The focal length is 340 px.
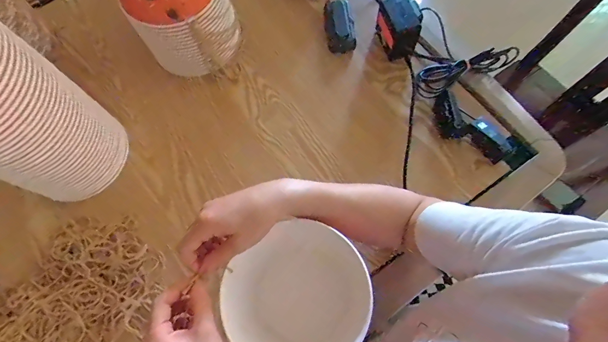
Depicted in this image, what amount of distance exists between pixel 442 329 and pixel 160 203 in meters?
0.43

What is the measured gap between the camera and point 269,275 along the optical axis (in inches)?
18.86

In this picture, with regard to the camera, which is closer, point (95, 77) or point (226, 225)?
point (226, 225)

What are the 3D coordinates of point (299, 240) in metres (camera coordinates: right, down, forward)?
(-0.006, 0.097, 0.477)

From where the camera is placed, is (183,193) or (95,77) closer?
(183,193)

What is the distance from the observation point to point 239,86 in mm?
609

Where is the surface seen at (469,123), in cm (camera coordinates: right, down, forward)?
(25.7, -7.3, 53.2)

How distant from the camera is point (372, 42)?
60.4cm

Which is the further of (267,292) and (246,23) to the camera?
(246,23)

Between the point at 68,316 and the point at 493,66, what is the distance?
0.75 metres

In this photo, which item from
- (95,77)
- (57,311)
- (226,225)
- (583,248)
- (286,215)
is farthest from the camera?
(95,77)

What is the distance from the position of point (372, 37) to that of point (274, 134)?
0.25 m

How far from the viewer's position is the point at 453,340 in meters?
0.33

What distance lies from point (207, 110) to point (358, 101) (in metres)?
0.26

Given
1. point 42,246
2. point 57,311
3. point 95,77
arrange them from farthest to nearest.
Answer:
1. point 95,77
2. point 42,246
3. point 57,311

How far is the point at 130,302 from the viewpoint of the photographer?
0.48 metres

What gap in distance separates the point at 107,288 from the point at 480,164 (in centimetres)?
57.9

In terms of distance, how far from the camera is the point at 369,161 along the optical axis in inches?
21.84

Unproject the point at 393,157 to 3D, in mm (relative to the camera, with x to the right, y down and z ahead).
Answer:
(144, -22, 551)

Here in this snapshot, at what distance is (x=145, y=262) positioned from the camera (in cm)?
50.3

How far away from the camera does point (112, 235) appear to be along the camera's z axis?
0.51 metres

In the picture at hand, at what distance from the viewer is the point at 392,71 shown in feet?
1.91

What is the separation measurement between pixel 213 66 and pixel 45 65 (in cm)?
24.1
